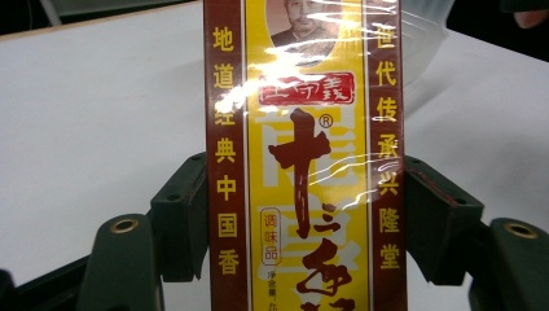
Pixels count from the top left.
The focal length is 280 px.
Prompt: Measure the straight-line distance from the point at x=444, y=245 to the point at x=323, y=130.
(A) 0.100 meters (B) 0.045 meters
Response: (B) 0.045 meters

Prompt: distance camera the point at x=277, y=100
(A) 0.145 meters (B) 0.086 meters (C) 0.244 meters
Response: (B) 0.086 meters

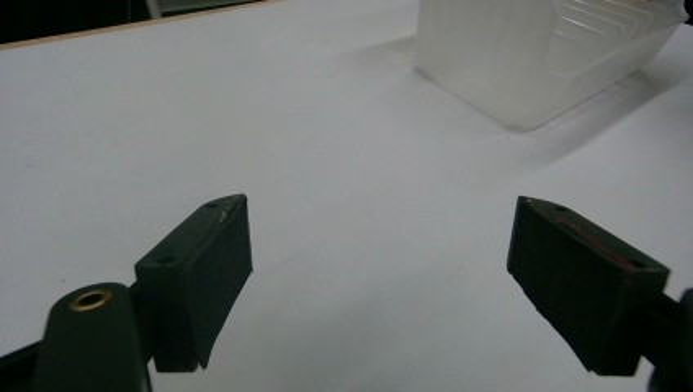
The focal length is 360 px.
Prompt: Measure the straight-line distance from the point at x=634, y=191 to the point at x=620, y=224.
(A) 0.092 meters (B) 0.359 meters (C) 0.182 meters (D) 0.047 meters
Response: (D) 0.047 meters

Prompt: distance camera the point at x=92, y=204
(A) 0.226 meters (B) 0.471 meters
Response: (A) 0.226 meters

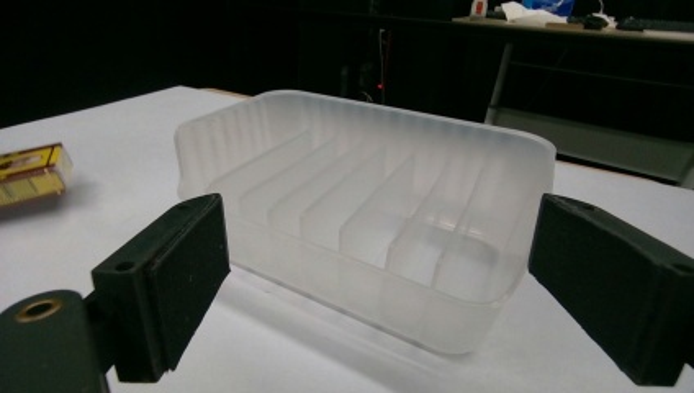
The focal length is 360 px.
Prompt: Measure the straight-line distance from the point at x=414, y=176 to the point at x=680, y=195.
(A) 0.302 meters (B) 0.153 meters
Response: (A) 0.302 meters

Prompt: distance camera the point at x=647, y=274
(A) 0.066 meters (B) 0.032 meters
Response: (A) 0.066 meters

